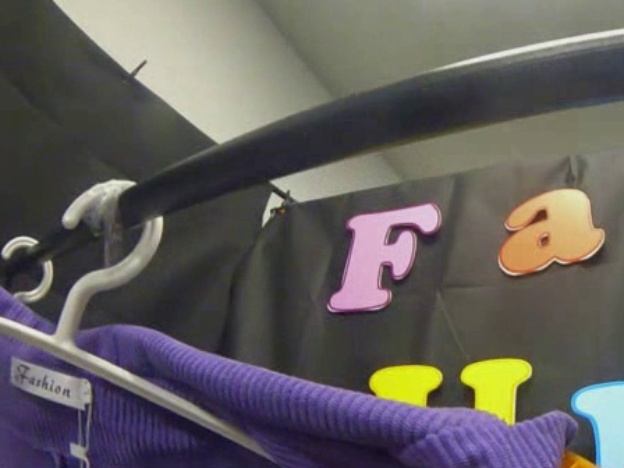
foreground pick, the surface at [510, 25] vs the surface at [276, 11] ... The surface at [510, 25].
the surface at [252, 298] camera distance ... 1.26m.
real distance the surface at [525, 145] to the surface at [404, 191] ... 1.47m.
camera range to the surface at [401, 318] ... 0.89m.
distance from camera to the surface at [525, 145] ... 2.27m.
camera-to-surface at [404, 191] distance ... 1.22m.
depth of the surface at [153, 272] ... 1.26m.
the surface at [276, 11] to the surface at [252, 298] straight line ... 2.10m.
